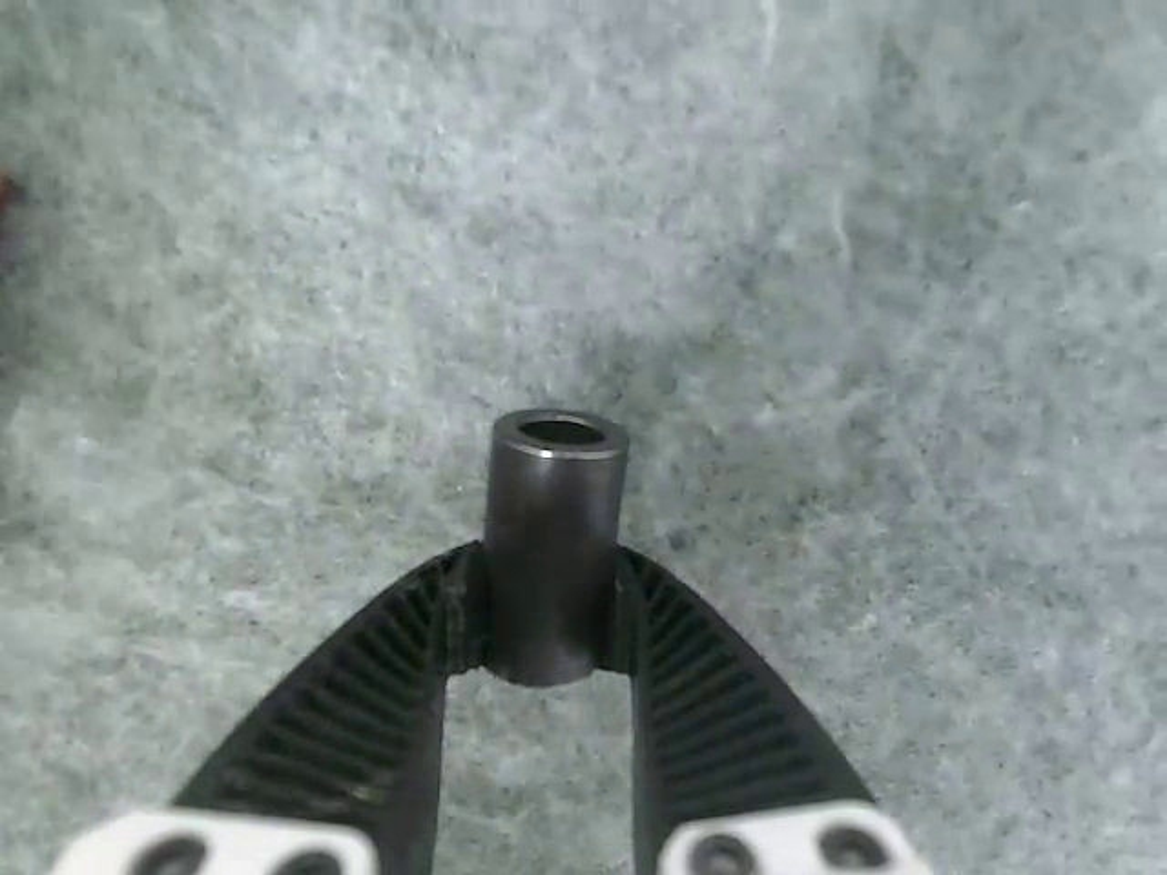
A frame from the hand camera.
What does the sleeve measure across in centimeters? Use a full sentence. A grasp on the sleeve requires a jaw opening of about 2.0 centimetres.
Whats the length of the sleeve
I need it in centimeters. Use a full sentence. Lengthwise, the sleeve comes in at around 4.0 centimetres.
